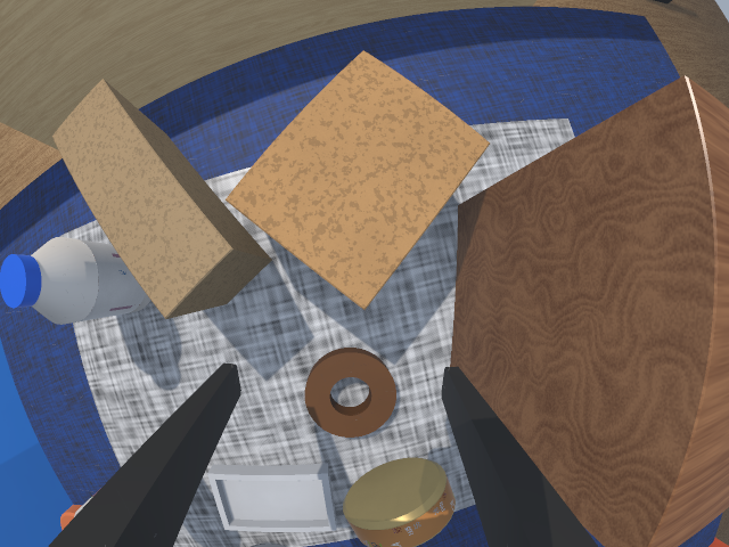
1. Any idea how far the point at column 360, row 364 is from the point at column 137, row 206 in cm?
roughly 19 centimeters
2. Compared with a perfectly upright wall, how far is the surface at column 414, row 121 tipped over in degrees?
roughly 90 deg
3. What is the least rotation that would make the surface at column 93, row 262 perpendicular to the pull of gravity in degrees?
roughly 90 deg
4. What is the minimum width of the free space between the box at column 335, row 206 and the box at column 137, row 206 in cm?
roughly 1 centimeter
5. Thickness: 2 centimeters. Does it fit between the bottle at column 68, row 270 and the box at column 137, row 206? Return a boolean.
true
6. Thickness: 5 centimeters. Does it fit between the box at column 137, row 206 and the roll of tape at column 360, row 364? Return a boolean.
true
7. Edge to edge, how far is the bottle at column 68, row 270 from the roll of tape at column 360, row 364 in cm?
roughly 15 centimeters
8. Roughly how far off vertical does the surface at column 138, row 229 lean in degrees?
roughly 90 deg
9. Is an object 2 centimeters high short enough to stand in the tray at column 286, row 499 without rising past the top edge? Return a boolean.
false
